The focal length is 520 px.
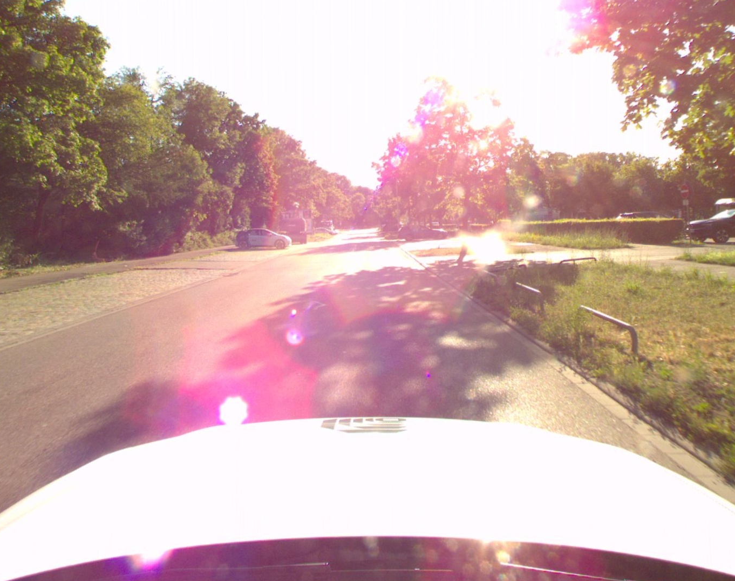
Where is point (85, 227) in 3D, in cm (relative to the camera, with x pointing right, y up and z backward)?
(-1486, 331, -2703)

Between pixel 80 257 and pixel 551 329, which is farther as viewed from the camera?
pixel 80 257

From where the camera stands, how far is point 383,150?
60.0 meters

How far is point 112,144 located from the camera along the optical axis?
920 inches

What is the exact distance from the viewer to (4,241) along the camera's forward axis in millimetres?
19526

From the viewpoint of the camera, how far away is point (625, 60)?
546 cm

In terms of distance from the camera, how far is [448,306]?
9893mm

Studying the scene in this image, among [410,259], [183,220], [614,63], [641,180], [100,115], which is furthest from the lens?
[641,180]

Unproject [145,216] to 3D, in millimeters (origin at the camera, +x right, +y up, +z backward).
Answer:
(-13475, 4457, -31060)

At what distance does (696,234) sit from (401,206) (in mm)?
48964

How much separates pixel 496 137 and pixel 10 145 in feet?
72.1

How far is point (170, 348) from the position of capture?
6923 mm

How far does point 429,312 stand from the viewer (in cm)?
921

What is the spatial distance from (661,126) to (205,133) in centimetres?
5148

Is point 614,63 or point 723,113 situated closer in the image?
point 614,63

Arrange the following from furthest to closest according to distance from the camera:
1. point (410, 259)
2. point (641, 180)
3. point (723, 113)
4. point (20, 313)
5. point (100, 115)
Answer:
point (641, 180) > point (100, 115) > point (410, 259) > point (20, 313) > point (723, 113)

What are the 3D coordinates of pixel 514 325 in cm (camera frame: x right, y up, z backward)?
(214, -48, -786)

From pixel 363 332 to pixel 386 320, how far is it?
108 centimetres

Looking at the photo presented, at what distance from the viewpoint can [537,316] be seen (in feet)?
26.1

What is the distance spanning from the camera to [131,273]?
20.0m

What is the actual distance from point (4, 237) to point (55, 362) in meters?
16.3

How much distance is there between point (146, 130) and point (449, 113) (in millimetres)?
16909

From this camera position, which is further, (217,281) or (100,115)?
(100,115)
